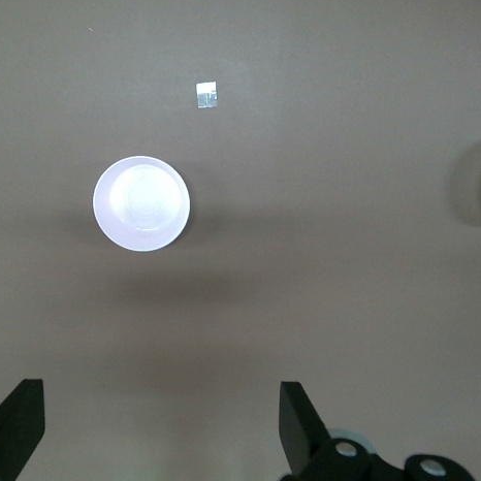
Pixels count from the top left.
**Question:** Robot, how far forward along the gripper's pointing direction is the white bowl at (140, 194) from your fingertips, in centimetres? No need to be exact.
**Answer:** 37 cm.

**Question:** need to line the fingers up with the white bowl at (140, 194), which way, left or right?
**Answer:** Left.

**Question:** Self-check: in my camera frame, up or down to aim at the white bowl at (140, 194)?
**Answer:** Up.

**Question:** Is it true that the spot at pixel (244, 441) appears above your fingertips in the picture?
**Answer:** No.

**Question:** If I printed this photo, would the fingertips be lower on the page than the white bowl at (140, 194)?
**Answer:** Yes.

